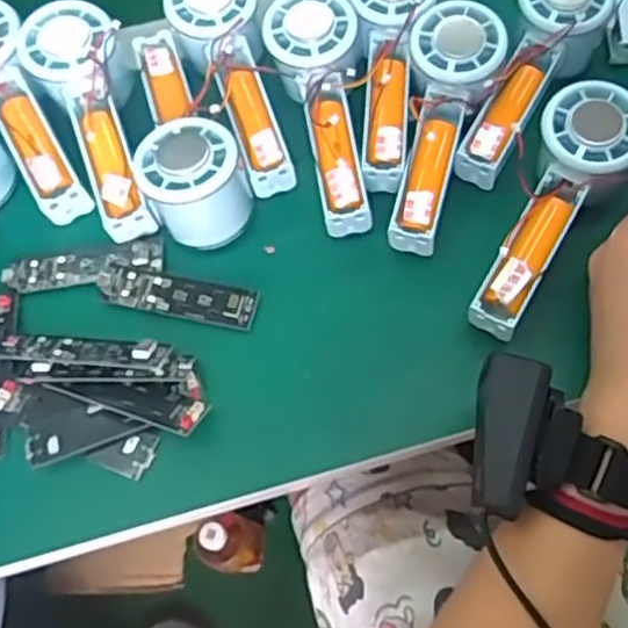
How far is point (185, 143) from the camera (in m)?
0.434
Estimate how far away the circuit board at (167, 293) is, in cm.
44.0
